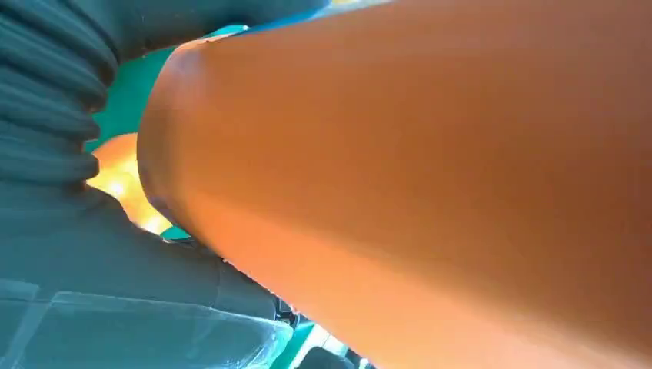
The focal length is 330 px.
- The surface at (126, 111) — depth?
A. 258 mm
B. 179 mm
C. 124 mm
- A. 258 mm
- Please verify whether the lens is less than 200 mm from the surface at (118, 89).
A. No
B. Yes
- A. No
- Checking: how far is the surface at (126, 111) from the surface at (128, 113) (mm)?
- 2 mm.
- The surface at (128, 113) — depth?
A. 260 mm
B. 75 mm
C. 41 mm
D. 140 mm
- A. 260 mm
